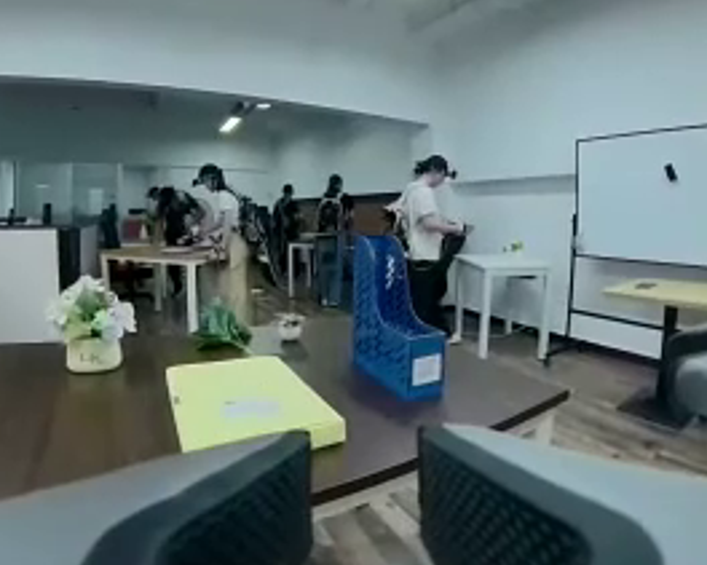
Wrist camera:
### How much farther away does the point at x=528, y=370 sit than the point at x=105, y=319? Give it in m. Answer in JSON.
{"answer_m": 1.95}

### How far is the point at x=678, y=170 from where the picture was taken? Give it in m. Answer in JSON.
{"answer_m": 2.10}

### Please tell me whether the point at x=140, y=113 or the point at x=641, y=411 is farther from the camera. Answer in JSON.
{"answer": "point at x=140, y=113"}

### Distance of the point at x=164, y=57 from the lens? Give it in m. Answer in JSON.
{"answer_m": 2.74}

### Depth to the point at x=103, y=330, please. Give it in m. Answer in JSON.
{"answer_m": 0.78}

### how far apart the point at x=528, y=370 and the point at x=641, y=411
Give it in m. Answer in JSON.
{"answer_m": 0.85}

